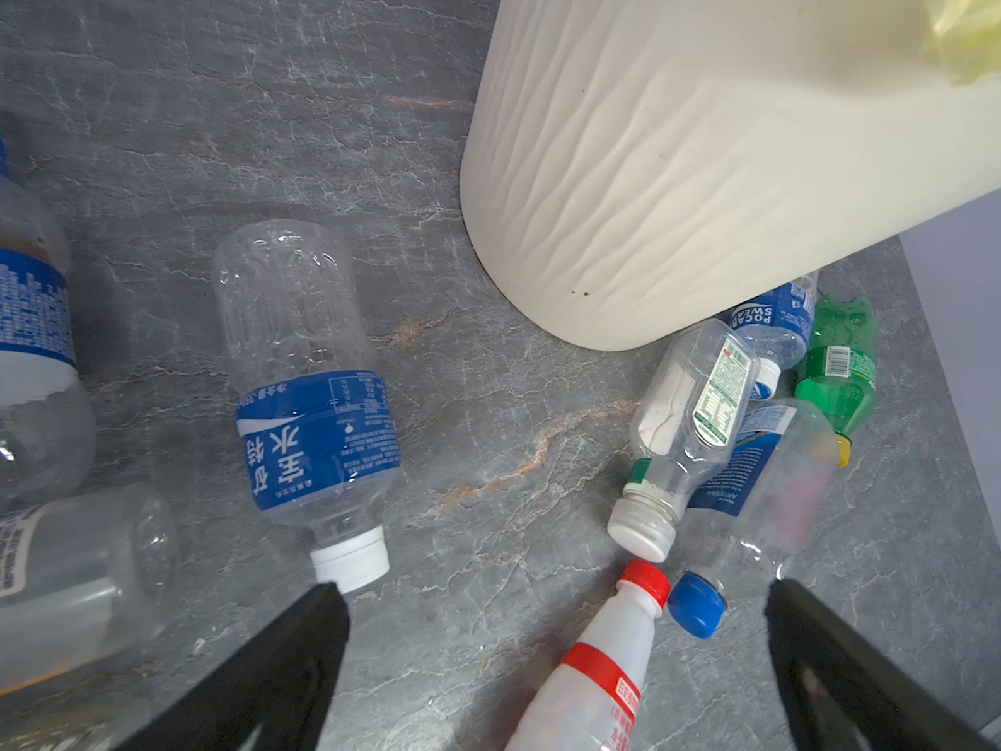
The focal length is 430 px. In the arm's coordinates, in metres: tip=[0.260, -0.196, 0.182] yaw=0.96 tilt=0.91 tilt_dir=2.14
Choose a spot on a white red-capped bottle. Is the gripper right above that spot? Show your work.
White red-capped bottle: at (578, 715)
Where the gripper would land: (409, 566)
Gap right in the image ~ 0.081 m
Gap up in the image ~ -0.065 m
Image right, in the arm's axes = (cos(yaw), sin(yaw)) = (cos(0.96), sin(0.96)) = (0.574, 0.819)
Image up, in the arm's axes = (-sin(yaw), cos(yaw)) = (-0.819, 0.574)
Move = gap right * image right + gap up * image up = 0.081 * (0.574, 0.819) + (-0.065) * (-0.819, 0.574) = (0.100, 0.029) m
New position = tip + move = (0.260, -0.196) + (0.100, 0.029) = (0.360, -0.167) m
Length of the move = sqrt(0.100**2 + 0.029**2) = 0.104 m
Lined up (within 0.02 m)? 0.104 >= 0.02, so no
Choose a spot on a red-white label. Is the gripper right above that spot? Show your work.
Red-white label: at (587, 660)
Where the gripper would land: (409, 566)
Gap right in the image ~ 0.093 m
Gap up in the image ~ -0.046 m
Image right, in the arm's axes = (cos(yaw), sin(yaw)) = (cos(0.96), sin(0.96)) = (0.574, 0.819)
Image up, in the arm's axes = (-sin(yaw), cos(yaw)) = (-0.819, 0.574)
Move = gap right * image right + gap up * image up = 0.093 * (0.574, 0.819) + (-0.046) * (-0.819, 0.574) = (0.091, 0.050) m
New position = tip + move = (0.260, -0.196) + (0.091, 0.050) = (0.351, -0.146) m
Length of the move = sqrt(0.091**2 + 0.050**2) = 0.104 m
Lined up (within 0.02 m)? 0.104 >= 0.02, so no
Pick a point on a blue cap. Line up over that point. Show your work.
Blue cap: at (696, 605)
Where the gripper would land: (409, 566)
Gap right in the image ~ 0.167 m
Gap up in the image ~ -0.024 m
Image right, in the arm's axes = (cos(yaw), sin(yaw)) = (cos(0.96), sin(0.96)) = (0.574, 0.819)
Image up, in the arm's axes = (-sin(yaw), cos(yaw)) = (-0.819, 0.574)
Move = gap right * image right + gap up * image up = 0.167 * (0.574, 0.819) + (-0.024) * (-0.819, 0.574) = (0.116, 0.123) m
New position = tip + move = (0.260, -0.196) + (0.116, 0.123) = (0.376, -0.073) m
Length of the move = sqrt(0.116**2 + 0.123**2) = 0.169 m
Lined up already (within 0.02 m)? 0.169 >= 0.02, so no
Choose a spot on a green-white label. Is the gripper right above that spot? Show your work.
Green-white label: at (725, 392)
Where the gripper would land: (409, 566)
Gap right in the image ~ 0.191 m
Gap up in the image ~ 0.100 m
Image right, in the arm's axes = (cos(yaw), sin(yaw)) = (cos(0.96), sin(0.96)) = (0.574, 0.819)
Image up, in the arm's axes = (-sin(yaw), cos(yaw)) = (-0.819, 0.574)
Move = gap right * image right + gap up * image up = 0.191 * (0.574, 0.819) + 0.100 * (-0.819, 0.574) = (0.028, 0.214) m
New position = tip + move = (0.260, -0.196) + (0.028, 0.214) = (0.288, 0.018) m
Length of the move = sqrt(0.028**2 + 0.214**2) = 0.216 m
Lined up (within 0.02 m)? 0.216 >= 0.02, so no
